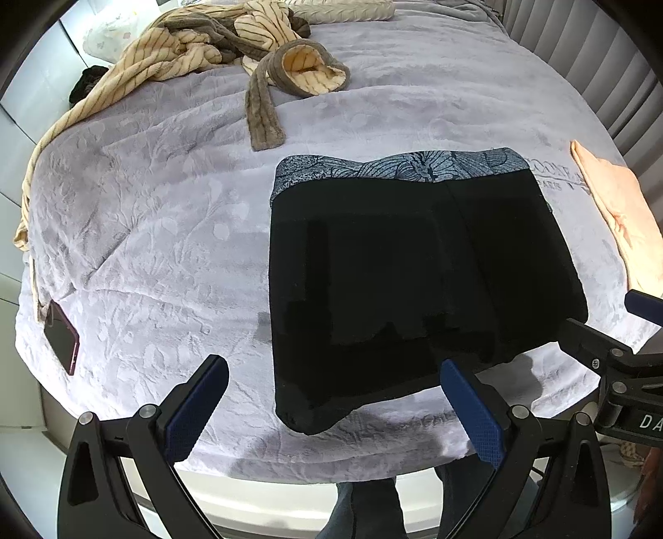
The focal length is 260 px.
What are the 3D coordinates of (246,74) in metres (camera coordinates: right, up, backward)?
(-0.151, 0.361, -0.317)

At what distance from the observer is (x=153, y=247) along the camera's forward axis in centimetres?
26.2

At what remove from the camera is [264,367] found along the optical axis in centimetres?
21.4

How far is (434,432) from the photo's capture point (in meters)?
0.176

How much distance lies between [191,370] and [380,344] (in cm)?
19.1

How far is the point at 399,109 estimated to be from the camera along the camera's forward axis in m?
0.268

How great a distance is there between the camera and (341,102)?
272 millimetres

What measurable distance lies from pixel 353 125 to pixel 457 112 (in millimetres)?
154

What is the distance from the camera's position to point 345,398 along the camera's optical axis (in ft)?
0.540

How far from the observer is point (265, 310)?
0.765ft

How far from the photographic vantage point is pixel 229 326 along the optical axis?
0.233 metres

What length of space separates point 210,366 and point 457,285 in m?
0.174

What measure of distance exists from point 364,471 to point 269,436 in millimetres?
90

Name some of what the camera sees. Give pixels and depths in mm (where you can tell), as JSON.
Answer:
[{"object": "dark phone", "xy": [62, 336]}, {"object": "folded peach garment", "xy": [622, 216]}, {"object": "lilac bed cover", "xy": [165, 231], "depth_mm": 267}, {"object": "blue leaf-patterned waistband", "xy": [406, 167]}]

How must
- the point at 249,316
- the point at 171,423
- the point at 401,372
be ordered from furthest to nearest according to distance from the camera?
the point at 249,316 → the point at 401,372 → the point at 171,423

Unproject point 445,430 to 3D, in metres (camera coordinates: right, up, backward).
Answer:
(0.097, -0.128, -0.176)

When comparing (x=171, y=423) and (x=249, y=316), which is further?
(x=249, y=316)
